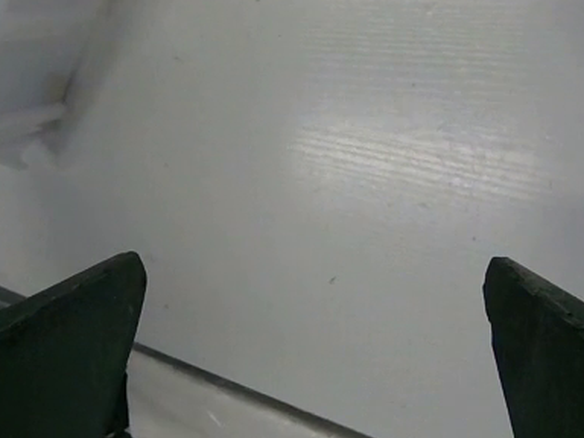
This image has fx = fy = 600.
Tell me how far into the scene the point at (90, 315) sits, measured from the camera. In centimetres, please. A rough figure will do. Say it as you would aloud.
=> Twelve centimetres.
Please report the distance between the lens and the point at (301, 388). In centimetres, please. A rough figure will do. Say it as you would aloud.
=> Forty-three centimetres.
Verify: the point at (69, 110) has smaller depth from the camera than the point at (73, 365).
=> No.
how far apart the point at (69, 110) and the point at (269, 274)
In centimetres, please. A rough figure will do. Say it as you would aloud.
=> Twenty-one centimetres.
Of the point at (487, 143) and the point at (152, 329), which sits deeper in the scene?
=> The point at (152, 329).
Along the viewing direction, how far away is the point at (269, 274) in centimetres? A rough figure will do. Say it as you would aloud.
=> Forty-one centimetres.
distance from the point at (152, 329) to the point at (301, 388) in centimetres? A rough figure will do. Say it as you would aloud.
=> Fourteen centimetres.
